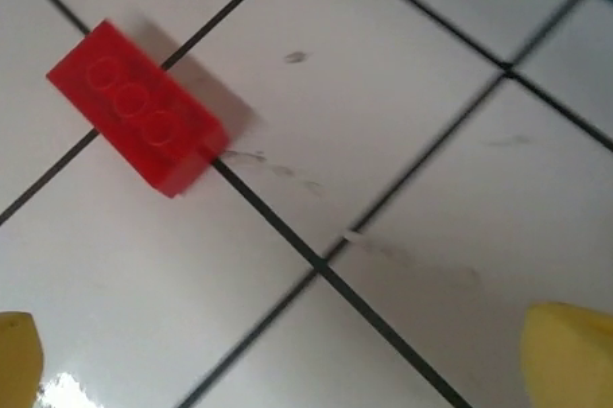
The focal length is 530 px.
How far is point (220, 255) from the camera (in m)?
0.190
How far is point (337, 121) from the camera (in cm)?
19.9
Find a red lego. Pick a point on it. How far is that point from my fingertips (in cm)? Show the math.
Where the fingertips would meet: pixel (276, 336), depth ≈ 9.3 cm
Red lego: pixel (152, 121), depth ≈ 18.4 cm
Forward = object depth − fingertip depth = 18.4 − 9.3 = 9.1 cm
Right of the fingertips ≈ -4.1 cm
Down from the fingertips ≈ -4.1 cm
Straight-line distance = √(forward² + right² + down²) = √(9.1² + (-4.1)² + (-4.1)²) = 10.8 cm
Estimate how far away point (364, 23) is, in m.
0.211
